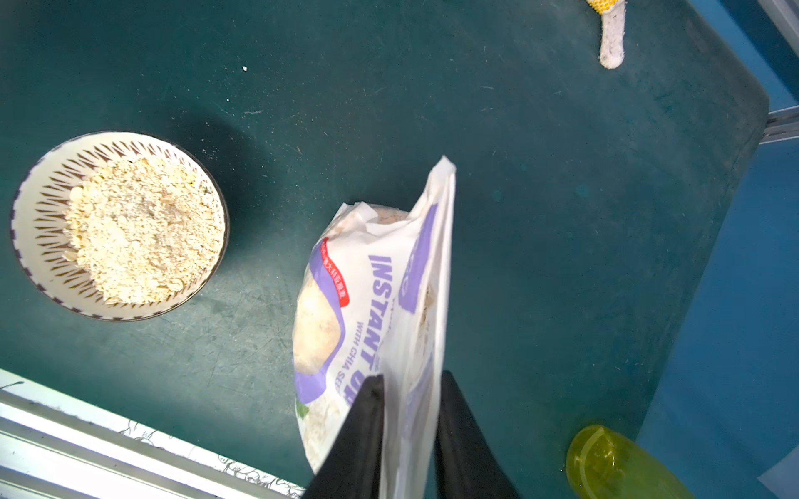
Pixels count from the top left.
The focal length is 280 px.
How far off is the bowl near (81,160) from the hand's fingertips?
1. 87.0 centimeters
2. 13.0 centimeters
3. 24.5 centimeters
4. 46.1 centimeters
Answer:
3
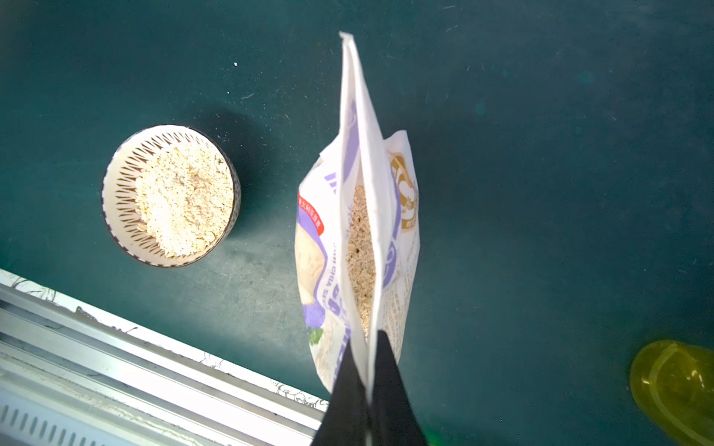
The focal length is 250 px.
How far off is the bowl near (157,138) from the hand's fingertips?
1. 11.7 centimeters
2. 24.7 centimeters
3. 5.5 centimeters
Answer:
2
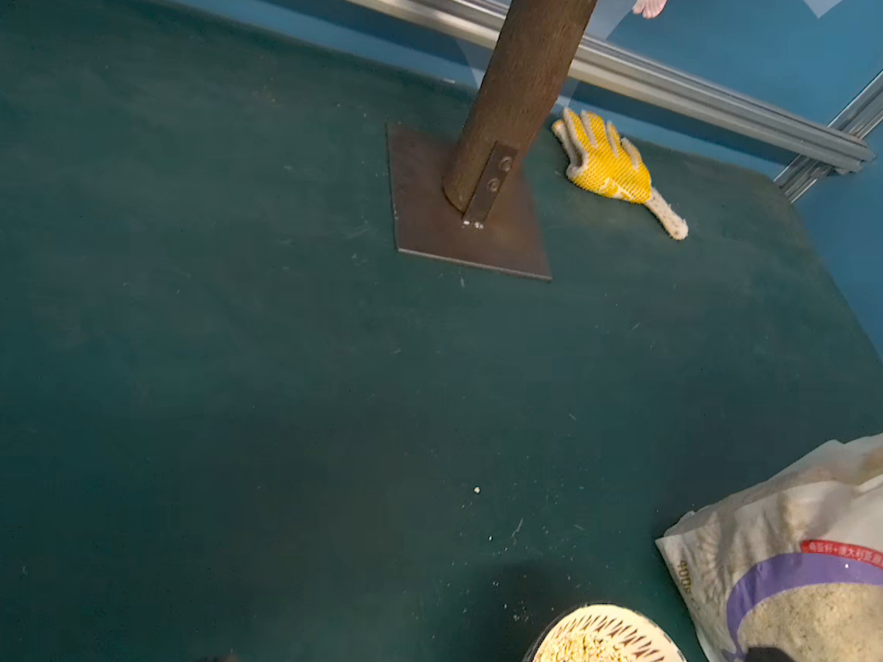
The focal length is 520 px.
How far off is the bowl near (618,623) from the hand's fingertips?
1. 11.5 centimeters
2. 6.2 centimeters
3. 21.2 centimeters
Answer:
3
